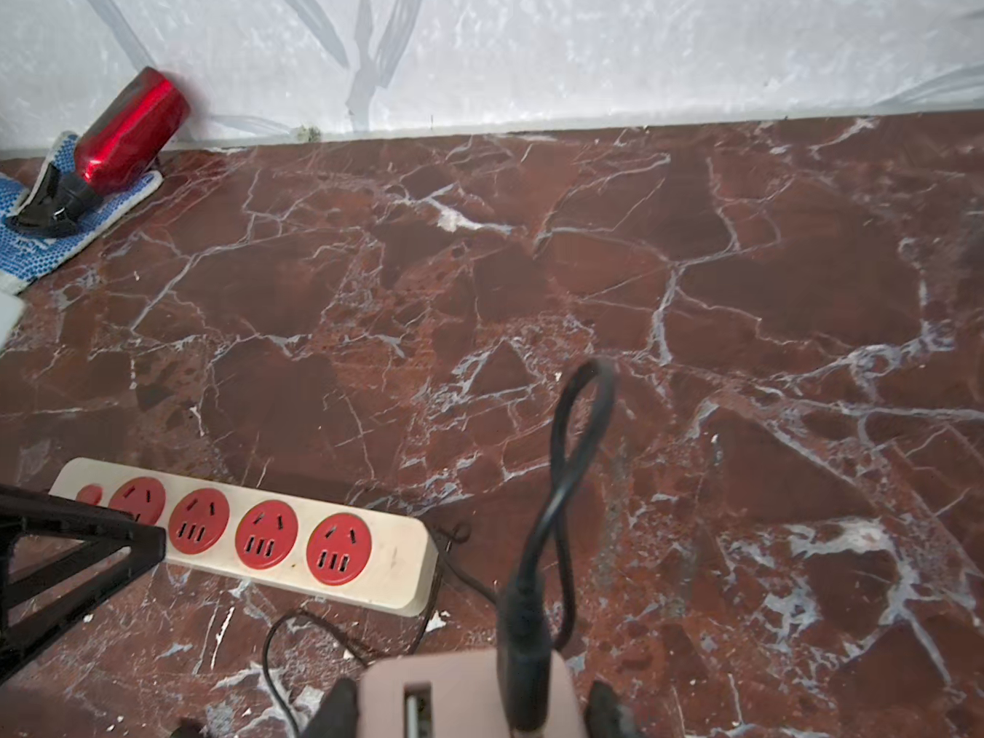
If I'm looking through this camera, how far away is the red bottle? Use inches.
=> 17.8
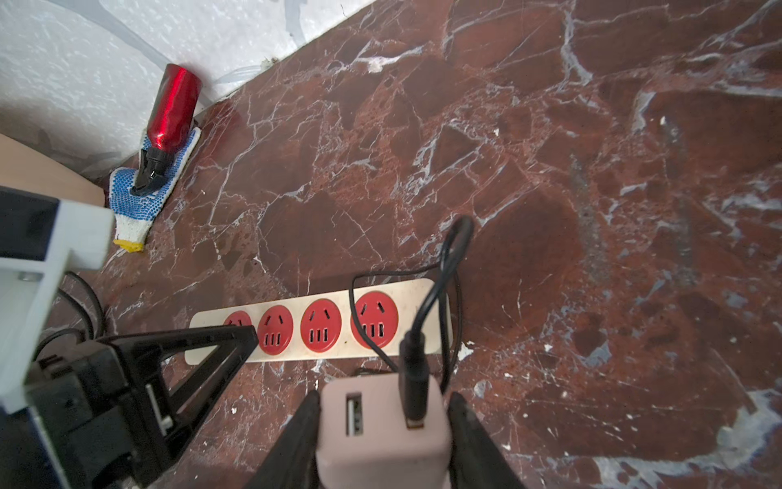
If I'm looking through this camera, how far away is the glove? Use inches.
=> 16.6
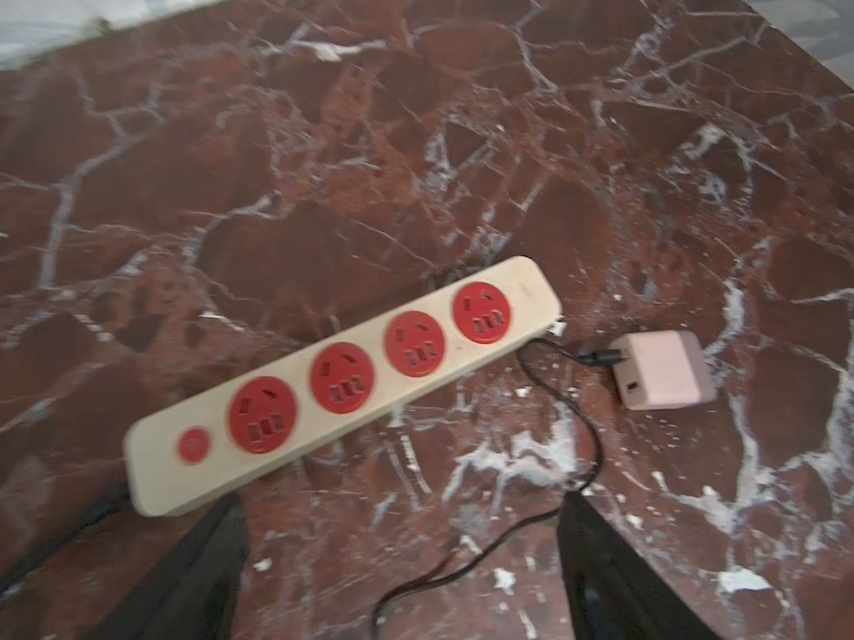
If I'm looking through this camera, how far away is the power strip? Use inches.
=> 8.6
